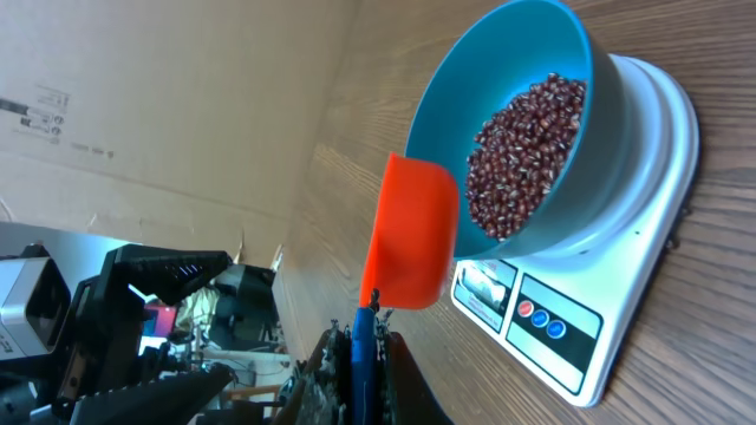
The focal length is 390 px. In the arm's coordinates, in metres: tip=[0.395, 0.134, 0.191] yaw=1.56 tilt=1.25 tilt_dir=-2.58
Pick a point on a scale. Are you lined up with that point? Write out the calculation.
Scale: at (549, 300)
Spot straight below the gripper: (729, 385)
Gap right in the image ≈ -0.074 m
Gap up in the image ≈ 0.056 m
Image right, in the arm's axes = (cos(yaw), sin(yaw)) = (cos(1.56), sin(1.56)) = (0.011, 1.000)
Image up, in the arm's axes = (-sin(yaw), cos(yaw)) = (-1.000, 0.011)
Move = gap right * image right + gap up * image up = -0.074 * (0.011, 1.000) + 0.056 * (-1.000, 0.011) = (-0.057, -0.073) m
New position = tip + move = (0.395, 0.134) + (-0.057, -0.073) = (0.338, 0.061) m
Distance to move = sqrt((-0.057)^2 + (-0.073)^2) = 0.093 m
Lined up (within 0.02 m)? 0.093 >= 0.02, so no
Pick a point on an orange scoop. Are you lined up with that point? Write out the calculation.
Orange scoop: at (410, 252)
Spot straight below the gripper: (729, 385)
Gap right in the image ≈ -0.017 m
Gap up in the image ≈ 0.038 m
Image right, in the arm's axes = (cos(yaw), sin(yaw)) = (cos(1.56), sin(1.56)) = (0.011, 1.000)
Image up, in the arm's axes = (-sin(yaw), cos(yaw)) = (-1.000, 0.011)
Move = gap right * image right + gap up * image up = -0.017 * (0.011, 1.000) + 0.038 * (-1.000, 0.011) = (-0.038, -0.017) m
New position = tip + move = (0.395, 0.134) + (-0.038, -0.017) = (0.357, 0.117) m
Distance to move = sqrt((-0.038)^2 + (-0.017)^2) = 0.042 m
Lined up (within 0.02 m)? 0.042 >= 0.02, so no
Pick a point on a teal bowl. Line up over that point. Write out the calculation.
Teal bowl: at (528, 41)
Spot straight below the gripper: (729, 385)
Gap right in the image ≈ -0.009 m
Gap up in the image ≈ 0.211 m
Image right, in the arm's axes = (cos(yaw), sin(yaw)) = (cos(1.56), sin(1.56)) = (0.011, 1.000)
Image up, in the arm's axes = (-sin(yaw), cos(yaw)) = (-1.000, 0.011)
Move = gap right * image right + gap up * image up = -0.009 * (0.011, 1.000) + 0.211 * (-1.000, 0.011) = (-0.211, -0.007) m
New position = tip + move = (0.395, 0.134) + (-0.211, -0.007) = (0.184, 0.127) m
Distance to move = sqrt((-0.211)^2 + (-0.007)^2) = 0.211 m
Already lined up (within 0.02 m)? 0.211 >= 0.02, so no
